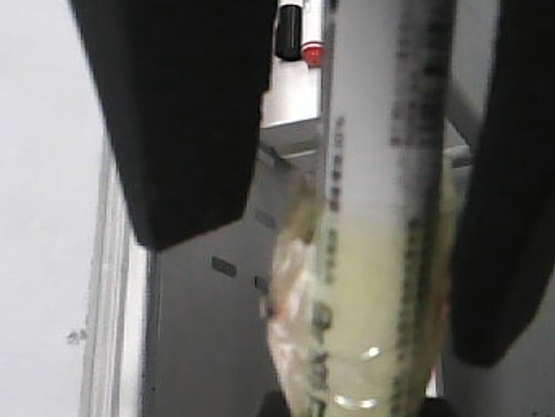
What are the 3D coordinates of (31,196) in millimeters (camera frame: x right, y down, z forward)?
(-83, -4, 283)

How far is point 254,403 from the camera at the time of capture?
1.347 feet

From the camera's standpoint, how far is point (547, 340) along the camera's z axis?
102.5 centimetres

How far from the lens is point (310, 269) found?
0.109 m

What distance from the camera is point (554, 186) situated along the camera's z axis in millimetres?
81

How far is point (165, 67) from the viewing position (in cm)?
10.0

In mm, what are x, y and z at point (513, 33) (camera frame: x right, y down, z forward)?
(23, -17, 77)

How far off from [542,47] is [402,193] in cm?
3.1

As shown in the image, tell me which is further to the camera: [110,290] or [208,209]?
[110,290]

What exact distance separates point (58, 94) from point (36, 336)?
0.087 m

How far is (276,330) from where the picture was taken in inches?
4.54

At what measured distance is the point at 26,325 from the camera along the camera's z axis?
269 mm

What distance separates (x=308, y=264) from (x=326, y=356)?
0.013 meters

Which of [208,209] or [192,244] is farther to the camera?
[192,244]

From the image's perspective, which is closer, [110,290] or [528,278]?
[528,278]

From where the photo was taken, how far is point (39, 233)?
279 mm

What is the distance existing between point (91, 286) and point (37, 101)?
7.0cm

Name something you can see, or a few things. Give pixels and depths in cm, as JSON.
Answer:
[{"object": "marker", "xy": [373, 280], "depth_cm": 10.4}]
